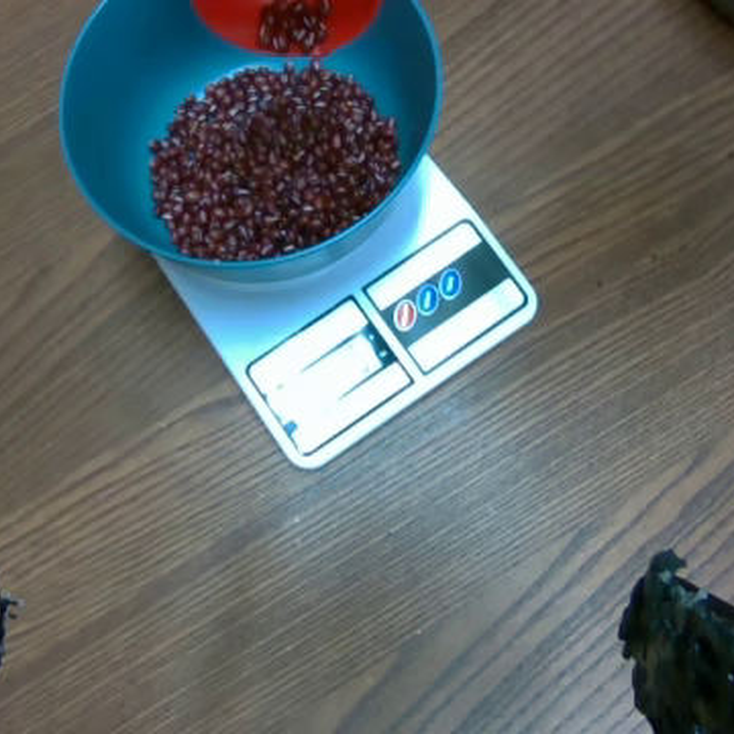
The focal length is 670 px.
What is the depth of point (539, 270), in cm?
36.1
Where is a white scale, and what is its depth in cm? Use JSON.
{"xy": [341, 339], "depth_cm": 34.2}
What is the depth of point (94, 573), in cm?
34.4
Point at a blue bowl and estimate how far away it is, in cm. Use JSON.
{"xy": [149, 58], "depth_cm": 33.3}
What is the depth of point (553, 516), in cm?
33.0
